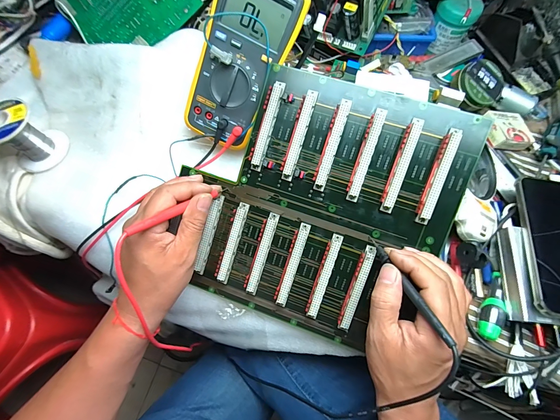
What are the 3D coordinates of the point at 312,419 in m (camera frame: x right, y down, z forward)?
(0.039, 0.253, 0.350)

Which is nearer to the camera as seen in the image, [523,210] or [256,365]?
[523,210]

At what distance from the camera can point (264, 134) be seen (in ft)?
0.991

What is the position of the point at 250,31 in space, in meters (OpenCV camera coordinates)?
(-0.030, -0.184, 0.298)

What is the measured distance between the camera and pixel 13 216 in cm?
37.0

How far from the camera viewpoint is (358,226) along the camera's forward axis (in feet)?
0.991

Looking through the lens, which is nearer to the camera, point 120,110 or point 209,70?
point 209,70

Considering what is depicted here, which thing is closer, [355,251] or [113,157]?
[355,251]

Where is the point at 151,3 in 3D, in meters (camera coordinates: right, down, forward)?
(-0.175, -0.281, 0.394)

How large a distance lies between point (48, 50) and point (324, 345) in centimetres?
51.4

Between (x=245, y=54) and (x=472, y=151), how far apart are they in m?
0.246

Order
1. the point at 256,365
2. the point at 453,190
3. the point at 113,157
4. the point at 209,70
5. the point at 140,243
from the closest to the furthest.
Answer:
1. the point at 140,243
2. the point at 453,190
3. the point at 209,70
4. the point at 113,157
5. the point at 256,365

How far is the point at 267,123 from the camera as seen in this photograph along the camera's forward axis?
302 mm

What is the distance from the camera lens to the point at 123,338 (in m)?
0.259

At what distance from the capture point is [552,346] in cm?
30.8

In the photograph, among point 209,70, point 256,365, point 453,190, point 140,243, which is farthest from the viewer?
point 256,365

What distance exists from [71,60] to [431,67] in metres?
0.508

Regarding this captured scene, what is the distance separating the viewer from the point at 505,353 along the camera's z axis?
326 millimetres

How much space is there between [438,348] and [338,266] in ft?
0.375

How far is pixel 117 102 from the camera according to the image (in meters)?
0.362

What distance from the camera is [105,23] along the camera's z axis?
41.0cm

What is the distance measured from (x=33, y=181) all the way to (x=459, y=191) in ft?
1.630

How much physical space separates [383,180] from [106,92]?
0.353m
